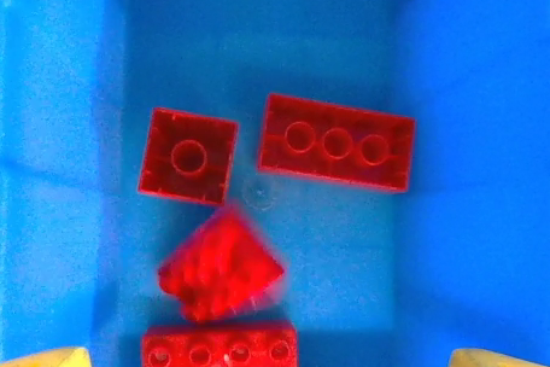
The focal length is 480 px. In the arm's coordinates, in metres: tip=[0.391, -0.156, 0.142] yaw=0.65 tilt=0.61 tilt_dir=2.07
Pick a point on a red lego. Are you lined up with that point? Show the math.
Red lego: pixel (357, 146)
Spot straight below the gripper: (243, 292)
Error right in the image ≈ 0.047 m
Error up in the image ≈ 0.061 m
Image right, in the arm's axes = (cos(yaw), sin(yaw)) = (cos(0.65), sin(0.65)) = (0.796, 0.605)
Image up, in the arm's axes = (-sin(yaw), cos(yaw)) = (-0.605, 0.796)
Move = error right × image right + error up × image up = 0.047 × (0.796, 0.605) + 0.061 × (-0.605, 0.796) = (0.001, 0.077) m
New position = tip + move = (0.391, -0.156) + (0.001, 0.077) = (0.392, -0.079) m
Distance to move = √(0.001² + 0.077²) = 0.077 m
Lined up (within 0.02 m)? 0.077 ≥ 0.02, so no
